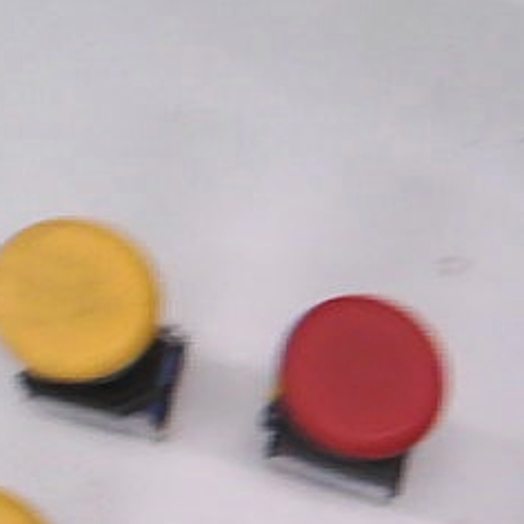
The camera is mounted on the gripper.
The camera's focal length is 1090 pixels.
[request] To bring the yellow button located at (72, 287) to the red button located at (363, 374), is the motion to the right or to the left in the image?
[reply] right
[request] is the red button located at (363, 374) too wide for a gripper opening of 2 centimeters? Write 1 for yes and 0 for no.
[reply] 1
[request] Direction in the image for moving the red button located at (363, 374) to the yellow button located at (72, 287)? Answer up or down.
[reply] up
